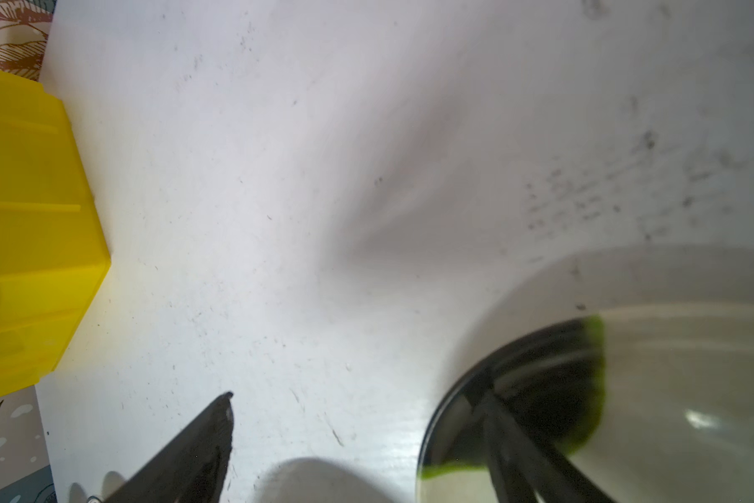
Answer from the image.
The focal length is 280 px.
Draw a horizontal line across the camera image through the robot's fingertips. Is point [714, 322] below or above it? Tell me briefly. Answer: In the camera image, point [714, 322] is above the robot's fingertips.
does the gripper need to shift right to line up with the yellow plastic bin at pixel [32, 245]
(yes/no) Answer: No.
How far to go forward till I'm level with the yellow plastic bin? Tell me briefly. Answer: Around 6.4 inches forward.
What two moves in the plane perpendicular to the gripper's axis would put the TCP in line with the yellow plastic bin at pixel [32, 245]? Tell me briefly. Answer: The gripper should go 11.2 inches left and 0.9 inches down.
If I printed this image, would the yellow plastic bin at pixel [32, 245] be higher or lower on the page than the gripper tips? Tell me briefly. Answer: In the image, the yellow plastic bin at pixel [32, 245] appears higher than the gripper tips.
